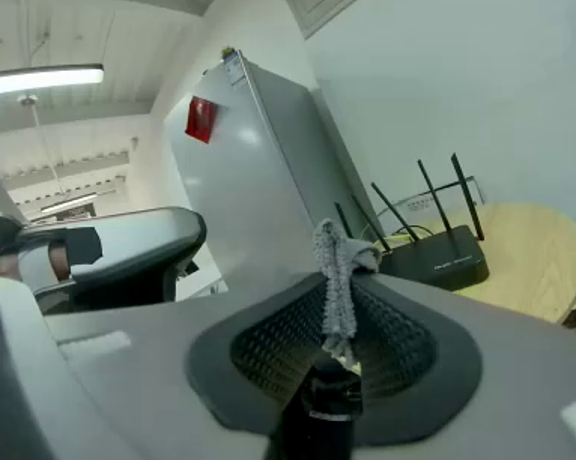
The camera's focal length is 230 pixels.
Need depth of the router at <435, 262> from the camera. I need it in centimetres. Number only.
35.6
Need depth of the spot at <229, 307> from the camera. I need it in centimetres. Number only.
8.4
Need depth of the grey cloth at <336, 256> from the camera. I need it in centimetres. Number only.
10.9
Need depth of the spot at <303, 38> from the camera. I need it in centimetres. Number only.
65.2
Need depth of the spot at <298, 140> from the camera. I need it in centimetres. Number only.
73.4
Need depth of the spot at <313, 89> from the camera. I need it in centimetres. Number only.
91.2
